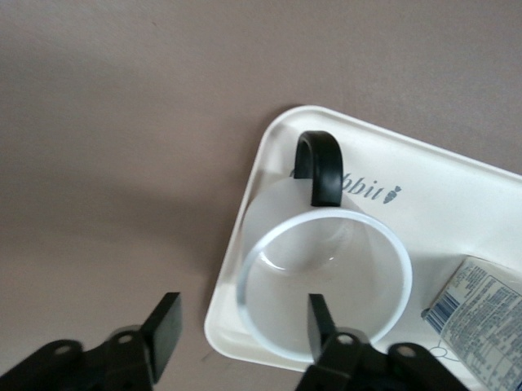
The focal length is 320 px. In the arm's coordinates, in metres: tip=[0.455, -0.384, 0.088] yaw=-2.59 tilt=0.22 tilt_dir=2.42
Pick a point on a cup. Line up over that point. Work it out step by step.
Cup: at (326, 282)
Spot straight below the gripper: (243, 313)
Offset right in the picture ≈ 0.061 m
Offset up in the picture ≈ -0.022 m, ignoring height (the point only appears above the landing spot because of the viewpoint)
Picture right, in the arm's axes = (cos(yaw), sin(yaw)) = (cos(-2.59), sin(-2.59)) = (-0.852, -0.524)
Picture up, in the arm's axes = (-sin(yaw), cos(yaw)) = (0.524, -0.852)
Move = offset right × picture right + offset up × picture up = 0.061 × (-0.852, -0.524) + (-0.022) × (0.524, -0.852) = (-0.064, -0.013) m
Target = tip + move = (0.455, -0.384) + (-0.064, -0.013) = (0.391, -0.397) m
Length of the move = √((-0.064)² + (-0.013)²) = 0.065 m
Lined up to begin with (within 0.02 m)? 0.065 ≥ 0.02, so no
